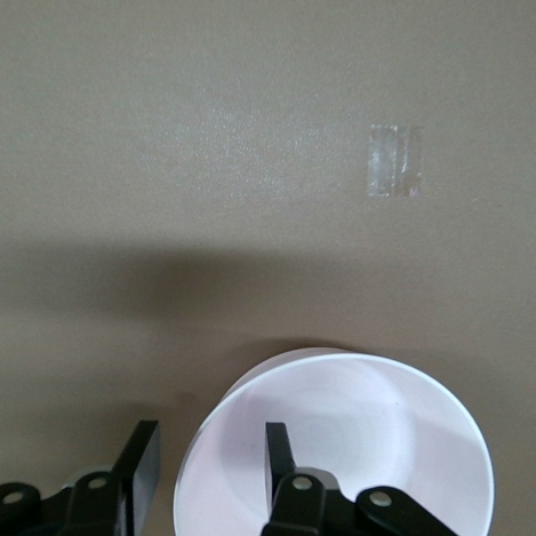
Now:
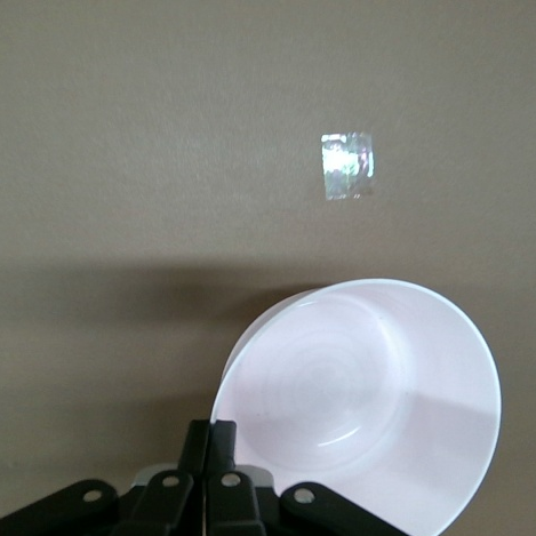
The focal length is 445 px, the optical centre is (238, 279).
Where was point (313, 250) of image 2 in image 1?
[346, 251]
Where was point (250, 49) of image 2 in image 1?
[303, 15]
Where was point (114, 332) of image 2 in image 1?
[114, 317]
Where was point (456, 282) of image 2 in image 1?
[497, 303]
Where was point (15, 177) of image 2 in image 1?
[19, 130]
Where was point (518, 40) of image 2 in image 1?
out of view
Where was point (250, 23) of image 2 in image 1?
out of view
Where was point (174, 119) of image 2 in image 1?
[207, 84]
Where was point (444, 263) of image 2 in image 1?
[487, 281]
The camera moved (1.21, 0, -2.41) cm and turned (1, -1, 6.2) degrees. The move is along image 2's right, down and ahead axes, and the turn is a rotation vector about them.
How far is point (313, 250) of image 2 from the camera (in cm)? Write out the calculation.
In image 1: (346, 251)
Lens distortion: small
Corrected for the turn = (346, 251) rotated by (-1, 1, -6.2) degrees = (351, 247)
Parallax in x = 351 - 313 = 38 px
Pixels from centre = 351 - 238 = 113 px
Depth = (focal length × move right - pixels from centre × move ahead) / parallax = (445 × 1.21 - 113 × (-2.41)) / 38 = (538.45 - (-272.33)) / 38 = 810.78 / 38 = 21.3 cm
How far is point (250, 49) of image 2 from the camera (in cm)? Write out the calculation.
In image 1: (303, 15)
Lens distortion: small
Corrected for the turn = (303, 15) rotated by (-1, 1, -6.2) degrees = (282, 19)
Parallax in x = 282 - 250 = 32 px
Pixels from centre = 282 - 238 = 44 px
Depth = (focal length × move right - pixels from centre × move ahead) / parallax = (445 × 1.21 - 44 × (-2.41)) / 32 = (538.45 - (-106.04)) / 32 = 644.49 / 32 = 20.1 cm
